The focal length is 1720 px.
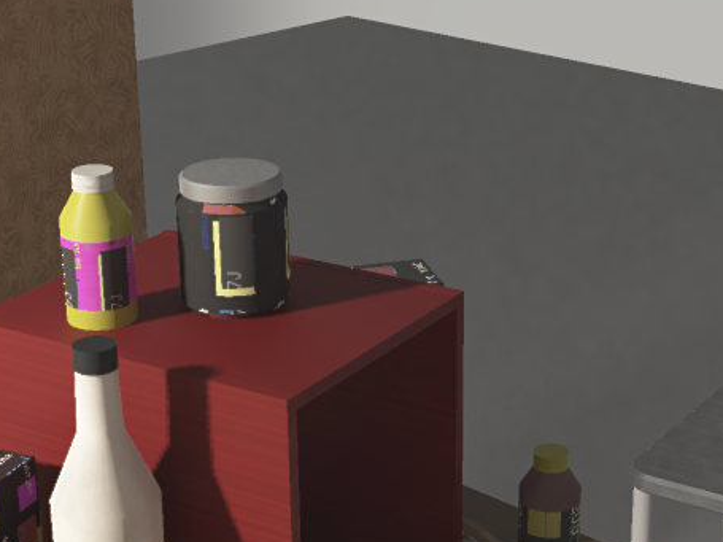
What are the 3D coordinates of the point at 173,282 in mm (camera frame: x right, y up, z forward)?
(-149, -9, 1380)

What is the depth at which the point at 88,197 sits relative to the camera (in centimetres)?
126.2

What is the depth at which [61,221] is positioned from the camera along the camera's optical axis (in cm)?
127.2

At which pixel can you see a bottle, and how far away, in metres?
(97,253), 1.265 metres

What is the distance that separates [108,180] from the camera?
126.5cm

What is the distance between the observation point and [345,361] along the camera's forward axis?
1223 millimetres

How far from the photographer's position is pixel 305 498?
1.494 meters

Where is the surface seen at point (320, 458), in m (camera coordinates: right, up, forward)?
(-0.035, -0.160, 1.471)

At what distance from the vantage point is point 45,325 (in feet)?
4.257

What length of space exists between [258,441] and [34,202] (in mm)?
668

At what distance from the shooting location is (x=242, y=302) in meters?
1.293

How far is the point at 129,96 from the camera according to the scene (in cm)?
182.8

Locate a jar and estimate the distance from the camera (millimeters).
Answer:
[232, 237], 1275 millimeters
